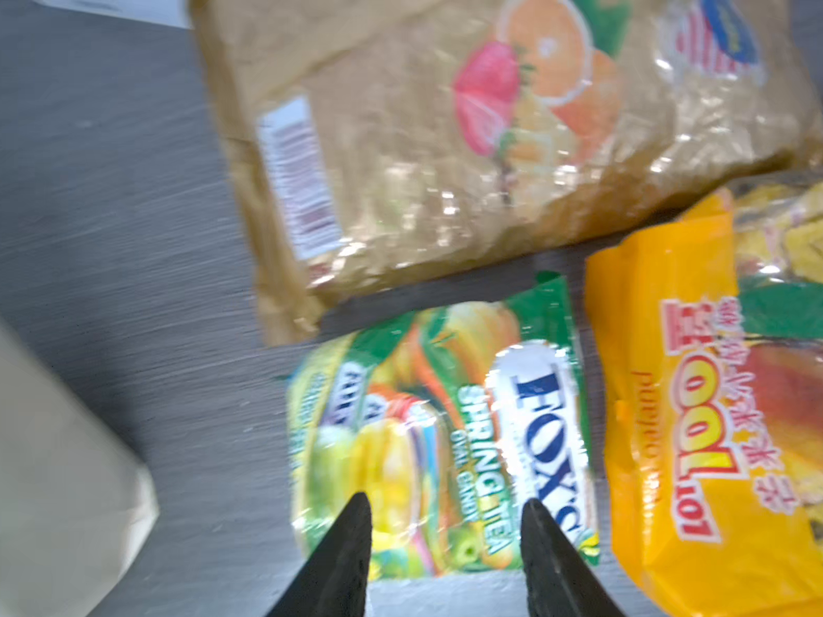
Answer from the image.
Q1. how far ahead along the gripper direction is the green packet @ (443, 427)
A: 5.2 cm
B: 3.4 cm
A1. A

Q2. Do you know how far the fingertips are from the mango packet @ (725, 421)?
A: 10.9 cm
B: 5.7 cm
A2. A

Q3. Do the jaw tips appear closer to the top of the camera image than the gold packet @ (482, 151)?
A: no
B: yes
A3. A

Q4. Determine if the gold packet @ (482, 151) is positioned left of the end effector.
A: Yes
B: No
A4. B

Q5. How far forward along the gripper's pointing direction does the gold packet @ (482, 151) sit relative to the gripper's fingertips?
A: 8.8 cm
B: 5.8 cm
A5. A

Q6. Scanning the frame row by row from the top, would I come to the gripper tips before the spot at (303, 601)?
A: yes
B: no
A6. A

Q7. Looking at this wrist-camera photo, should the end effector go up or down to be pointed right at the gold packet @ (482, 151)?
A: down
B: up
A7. B

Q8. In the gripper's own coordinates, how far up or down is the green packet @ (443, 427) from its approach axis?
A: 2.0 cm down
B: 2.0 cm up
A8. A

